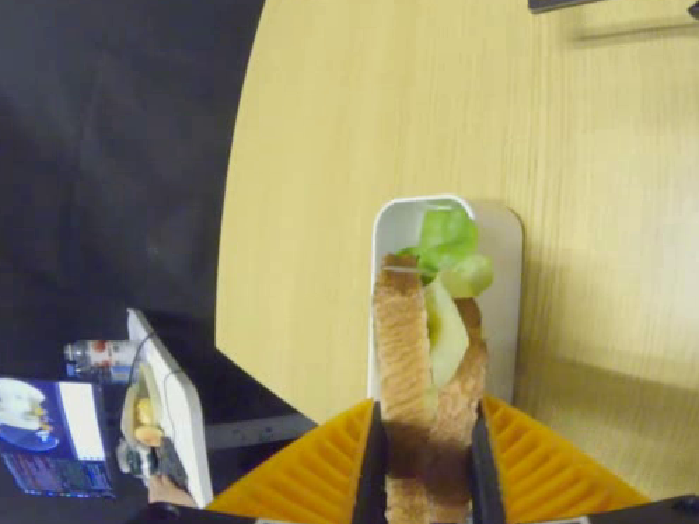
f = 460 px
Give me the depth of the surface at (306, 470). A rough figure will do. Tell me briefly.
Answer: Maybe 0.11m.
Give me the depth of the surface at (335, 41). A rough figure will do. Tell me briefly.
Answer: Maybe 0.36m.
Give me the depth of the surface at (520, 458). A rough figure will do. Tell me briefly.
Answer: Maybe 0.10m.
